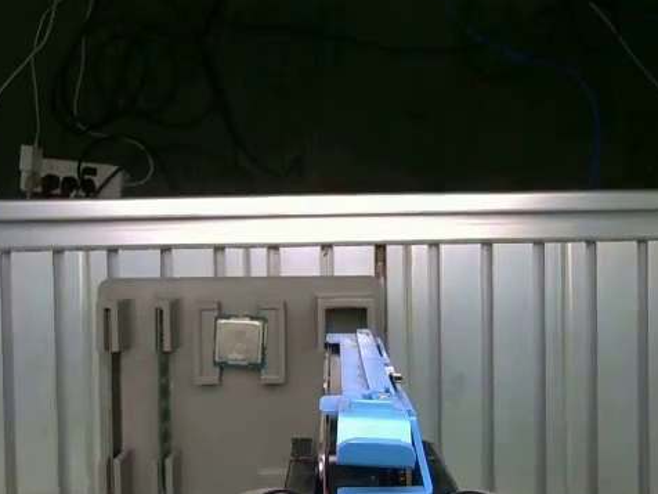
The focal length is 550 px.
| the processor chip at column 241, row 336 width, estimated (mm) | 34 |
